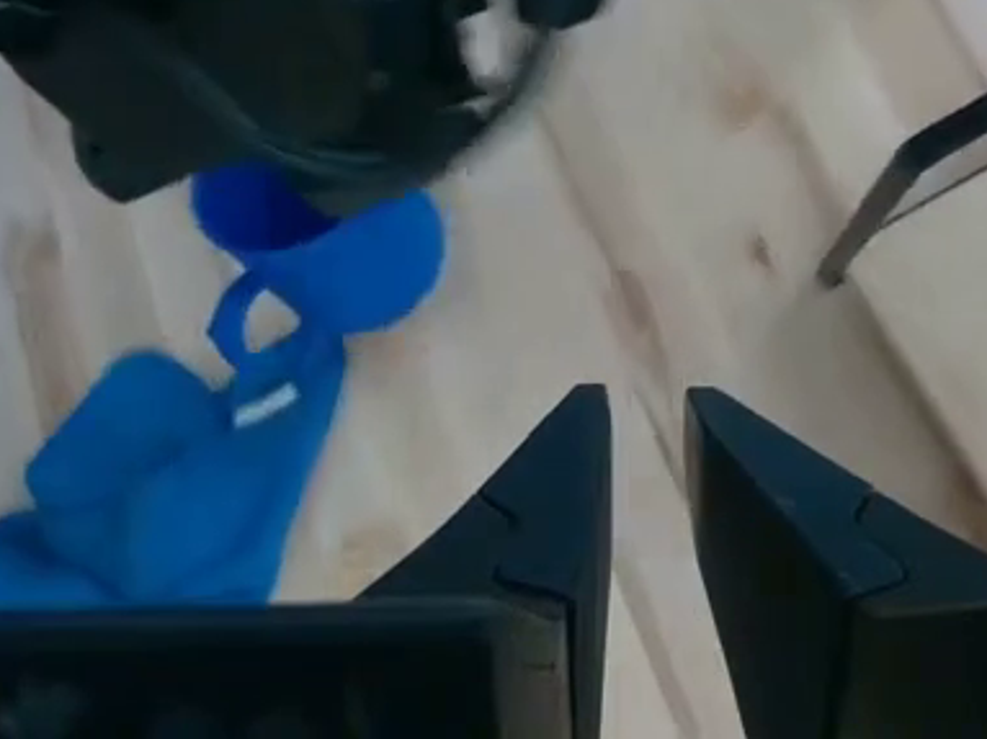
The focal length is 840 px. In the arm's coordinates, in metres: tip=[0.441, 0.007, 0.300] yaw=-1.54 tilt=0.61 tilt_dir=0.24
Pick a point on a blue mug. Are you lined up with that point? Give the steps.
Blue mug: pixel (351, 269)
Spot straight below the gripper: (701, 463)
Offset right in the picture ~ -0.142 m
Offset up in the picture ~ 0.078 m
Picture right, in the arm's axes = (cos(yaw), sin(yaw)) = (cos(-1.54), sin(-1.54)) = (0.031, -1.000)
Picture up, in the arm's axes = (-sin(yaw), cos(yaw)) = (1.000, 0.031)
Move = offset right * picture right + offset up * picture up = -0.142 * (0.031, -1.000) + 0.078 * (1.000, 0.031) = (0.074, 0.144) m
Goal = tip + move = (0.441, 0.007) + (0.074, 0.144) = (0.515, 0.151) m
Length of the move = sqrt(0.074**2 + 0.144**2) = 0.162 m
Lined up (within 0.02 m)? 0.162 >= 0.02, so no
